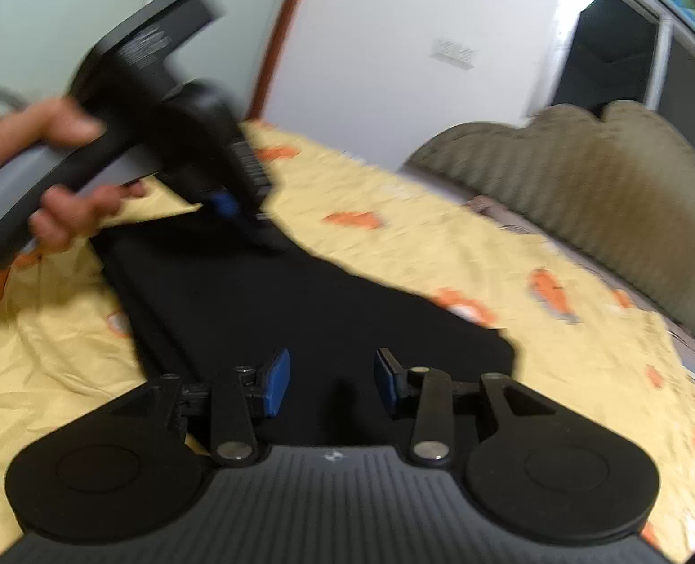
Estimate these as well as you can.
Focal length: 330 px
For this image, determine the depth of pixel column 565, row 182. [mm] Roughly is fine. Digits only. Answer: 1111
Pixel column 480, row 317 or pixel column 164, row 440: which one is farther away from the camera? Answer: pixel column 480, row 317
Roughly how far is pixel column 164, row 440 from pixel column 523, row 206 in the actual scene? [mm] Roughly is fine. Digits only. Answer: 1427
